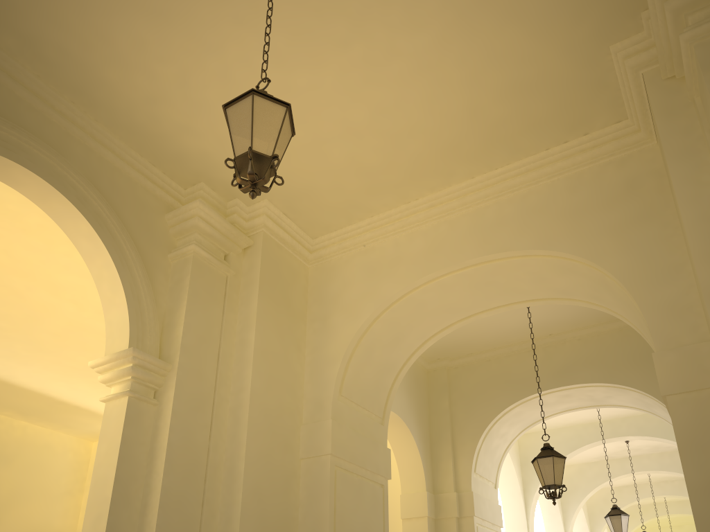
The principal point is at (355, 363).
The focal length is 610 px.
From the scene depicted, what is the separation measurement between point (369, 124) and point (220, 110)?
1557 millimetres

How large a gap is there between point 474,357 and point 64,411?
33.0 feet

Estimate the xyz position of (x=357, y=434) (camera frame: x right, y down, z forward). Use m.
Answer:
(0.03, 0.91, 7.71)

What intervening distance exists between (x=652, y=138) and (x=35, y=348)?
35.9 feet

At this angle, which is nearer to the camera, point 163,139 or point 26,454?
point 163,139

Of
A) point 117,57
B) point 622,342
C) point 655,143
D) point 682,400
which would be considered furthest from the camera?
point 622,342

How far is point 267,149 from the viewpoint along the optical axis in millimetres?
3768

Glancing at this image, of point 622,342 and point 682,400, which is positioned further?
point 622,342

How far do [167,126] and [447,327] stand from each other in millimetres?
4342

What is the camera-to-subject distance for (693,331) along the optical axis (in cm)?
548

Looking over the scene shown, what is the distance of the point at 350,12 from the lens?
5320 mm

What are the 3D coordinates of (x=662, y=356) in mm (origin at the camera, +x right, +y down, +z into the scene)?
(2792, -58, 5513)

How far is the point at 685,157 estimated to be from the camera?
5049 millimetres

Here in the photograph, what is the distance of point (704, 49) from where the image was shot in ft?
14.6

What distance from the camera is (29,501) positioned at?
1533 cm

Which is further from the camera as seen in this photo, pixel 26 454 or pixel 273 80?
pixel 26 454

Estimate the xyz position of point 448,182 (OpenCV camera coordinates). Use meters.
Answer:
(1.12, -2.17, 7.29)

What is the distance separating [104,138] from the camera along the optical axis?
21.5 ft

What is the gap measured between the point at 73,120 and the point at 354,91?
292cm

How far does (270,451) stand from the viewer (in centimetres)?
687

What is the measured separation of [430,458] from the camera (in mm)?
11282

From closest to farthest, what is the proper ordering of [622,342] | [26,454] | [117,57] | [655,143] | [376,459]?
[117,57]
[655,143]
[376,459]
[622,342]
[26,454]

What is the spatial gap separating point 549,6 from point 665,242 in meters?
2.43
